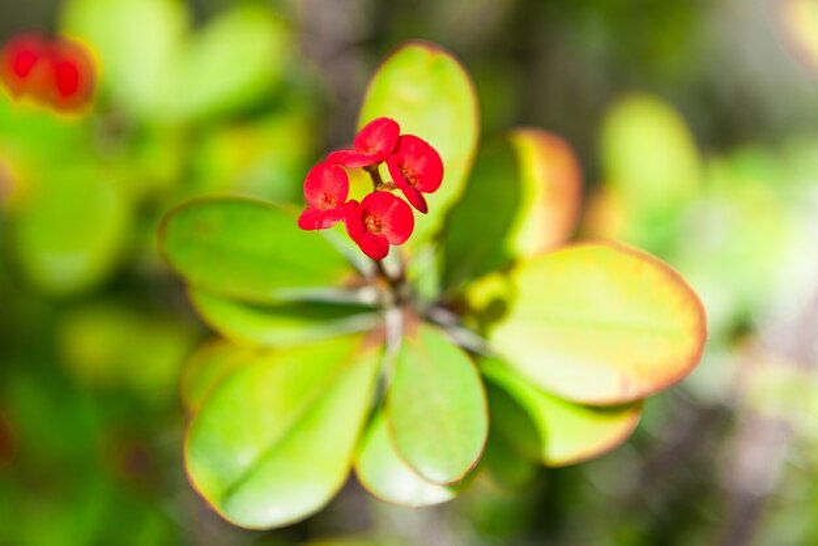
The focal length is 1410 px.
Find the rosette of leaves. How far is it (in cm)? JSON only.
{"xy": [418, 325], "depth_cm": 27.1}
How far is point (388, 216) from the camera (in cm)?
24.1
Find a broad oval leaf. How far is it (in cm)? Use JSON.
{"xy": [600, 324], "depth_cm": 26.5}
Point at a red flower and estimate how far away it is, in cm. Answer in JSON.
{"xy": [416, 169], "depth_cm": 24.2}
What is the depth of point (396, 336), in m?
0.272
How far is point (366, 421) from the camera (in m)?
0.276
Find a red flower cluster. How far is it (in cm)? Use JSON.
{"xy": [380, 201], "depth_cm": 24.0}
